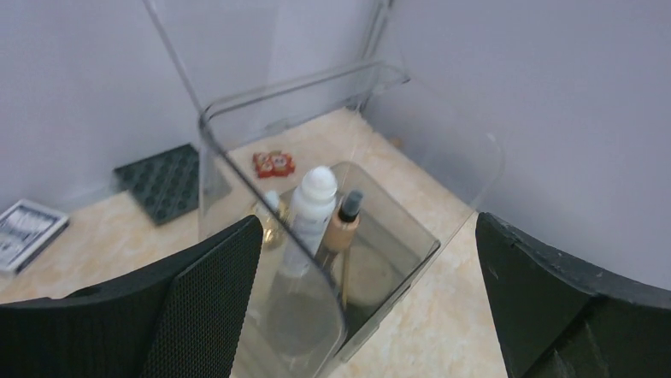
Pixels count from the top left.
(1) Can you confirm the white bottle located at (313,203) lies to the right of the end effector?
Solution: no
(2) Quick one: depth of the white bottle located at (313,203) (mm)? A rough figure will do.
Solution: about 347 millimetres
(3) does the gripper need to shift right to line up with the black cap
Solution: no
(4) Where along the depth axis is the black cap, counting from the camera (mm)? A rough figure will do.
Solution: about 430 millimetres
